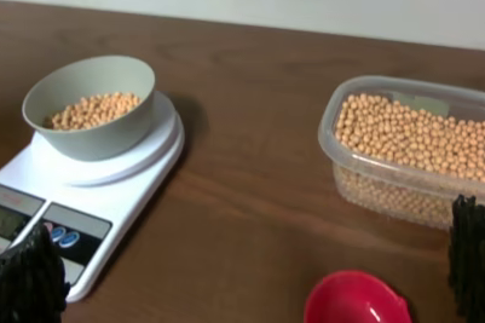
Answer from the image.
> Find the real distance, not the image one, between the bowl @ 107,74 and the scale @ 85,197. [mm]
135mm
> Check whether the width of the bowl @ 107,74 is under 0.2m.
Yes
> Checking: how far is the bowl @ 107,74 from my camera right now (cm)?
41.1cm
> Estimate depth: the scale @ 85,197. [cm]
34.1cm
